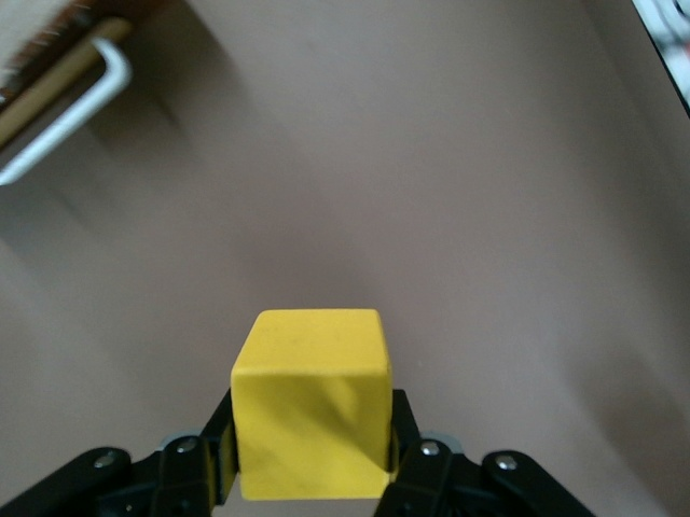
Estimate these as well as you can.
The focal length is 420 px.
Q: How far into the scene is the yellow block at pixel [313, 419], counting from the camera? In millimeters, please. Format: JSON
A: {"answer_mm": 131}
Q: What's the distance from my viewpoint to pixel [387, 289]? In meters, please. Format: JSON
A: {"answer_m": 0.514}
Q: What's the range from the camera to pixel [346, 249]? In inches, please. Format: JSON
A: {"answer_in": 19.8}
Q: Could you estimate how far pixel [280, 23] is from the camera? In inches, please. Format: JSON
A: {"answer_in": 17.6}
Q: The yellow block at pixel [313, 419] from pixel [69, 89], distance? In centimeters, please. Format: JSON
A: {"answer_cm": 40.2}
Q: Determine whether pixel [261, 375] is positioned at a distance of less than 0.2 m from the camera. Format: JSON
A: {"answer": true}
